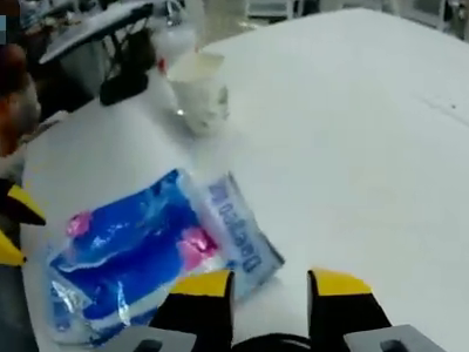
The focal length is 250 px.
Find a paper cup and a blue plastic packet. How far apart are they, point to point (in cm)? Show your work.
Paper cup: at (195, 78), depth ≈ 23.5 cm
Blue plastic packet: at (127, 249), depth ≈ 14.8 cm
Gap across the image ≈ 14.8 cm
Depth gap = 23.5 − 14.8 = 8.7 cm
Distance = √(gap across the image² + depth gap²) = √(14.8² + 8.7²) = 17.2 cm
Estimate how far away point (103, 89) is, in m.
0.384
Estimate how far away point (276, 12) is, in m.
2.064
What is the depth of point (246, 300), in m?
0.152
